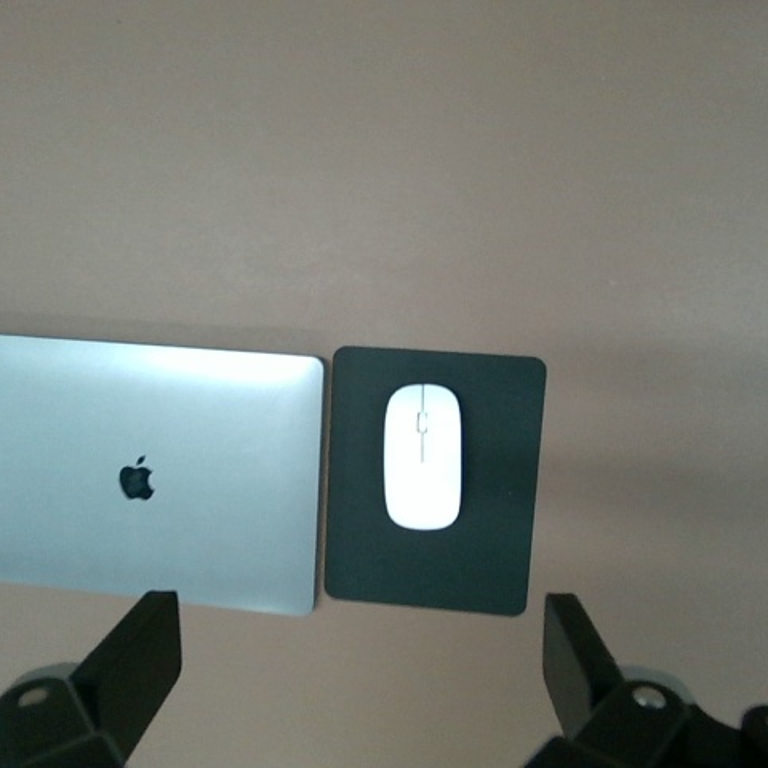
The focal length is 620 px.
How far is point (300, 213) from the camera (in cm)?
47.1
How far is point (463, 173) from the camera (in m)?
0.458
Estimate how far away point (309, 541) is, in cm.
49.4
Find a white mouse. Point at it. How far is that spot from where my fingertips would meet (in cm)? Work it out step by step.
Where the fingertips would meet: pixel (361, 625), depth ≈ 16.4 cm
White mouse: pixel (421, 416), depth ≈ 47.1 cm
Ahead = object depth − fingertip depth = 47.1 − 16.4 = 30.7 cm
Right of the fingertips ≈ 2.7 cm
Down from the fingertips ≈ -4.3 cm
Total distance = √(ahead² + right² + down²) = √(30.7² + 2.7² + (-4.3)²) = 31.1 cm
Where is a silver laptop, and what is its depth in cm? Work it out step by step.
Pixel: (133, 468)
Edges: (129, 594), (146, 345)
Size in the image = √((146 − 129)² + (594 − 345)²) = 250 px
Physical size ≈ 21.0 cm
Depth = focal length × physical size ÷ size in the image = 620 × 21.0 ÷ 250 = 52.1 cm
